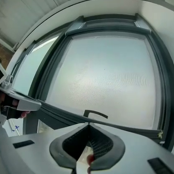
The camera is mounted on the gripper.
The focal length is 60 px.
[request] I'm checking: the handle at x=95, y=112 further than 190 mm from the camera?
(A) No
(B) Yes
[reply] (B)
[request] i need the depth for the spot at x=71, y=97
(A) 398 mm
(B) 270 mm
[reply] (A)
[request] the depth at the spot at x=105, y=45?
(A) 1669 mm
(B) 476 mm
(C) 891 mm
[reply] (B)
